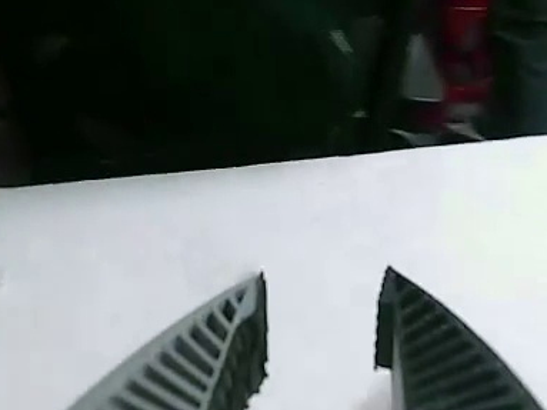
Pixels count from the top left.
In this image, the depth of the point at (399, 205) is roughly 42 cm.
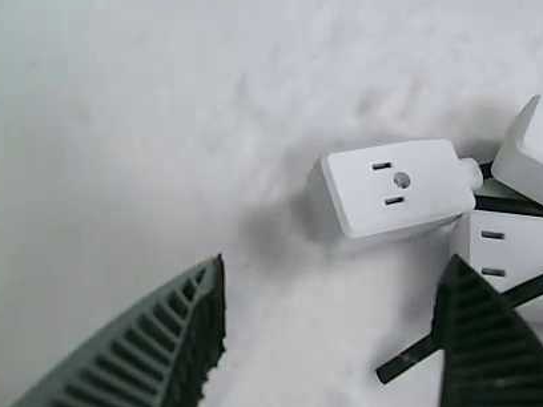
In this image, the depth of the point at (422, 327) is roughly 18 cm.
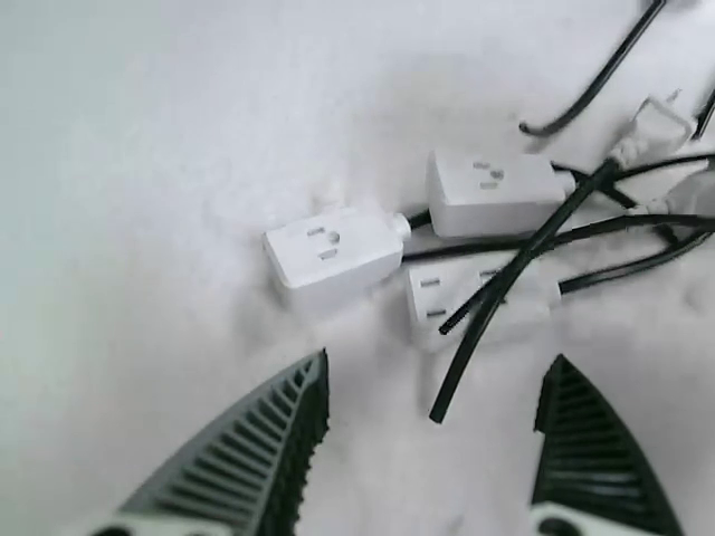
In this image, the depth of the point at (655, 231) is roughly 18 cm.
